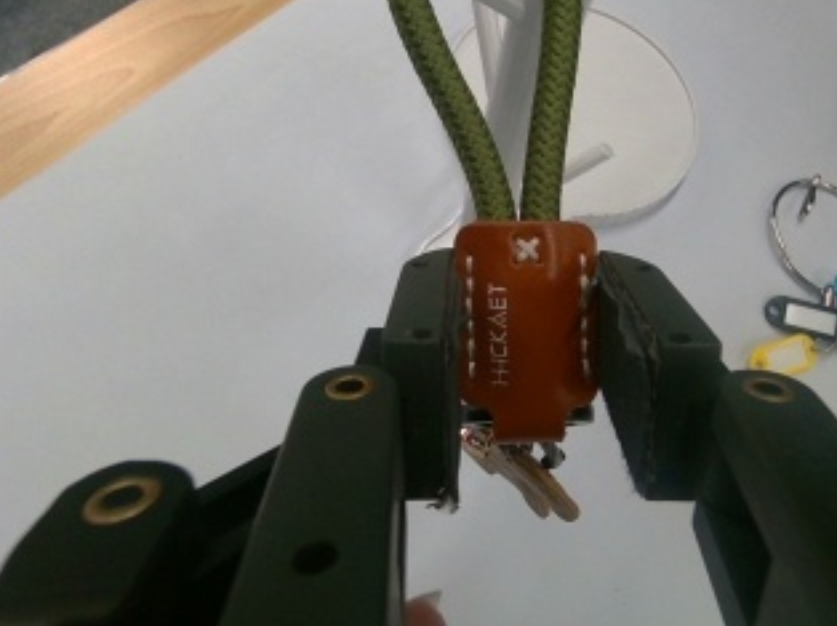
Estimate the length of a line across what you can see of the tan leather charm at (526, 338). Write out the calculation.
Real span ≈ 3.8 cm
Endpoints: (526, 222), (526, 440)
Span in the image = 440 - 222 = 218 px
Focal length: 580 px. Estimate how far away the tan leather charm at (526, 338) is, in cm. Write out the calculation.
Distance from the camera = focal length * real span / span in the image = 580 * 3.8 / 218 = 10.1 cm
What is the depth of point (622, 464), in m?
0.30
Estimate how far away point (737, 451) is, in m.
0.07
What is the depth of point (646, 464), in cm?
8.2
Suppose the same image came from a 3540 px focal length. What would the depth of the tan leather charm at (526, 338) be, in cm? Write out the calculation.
Distance from the camera = focal length * real span / span in the image = 3540 * 3.8 / 218 = 61.7 cm
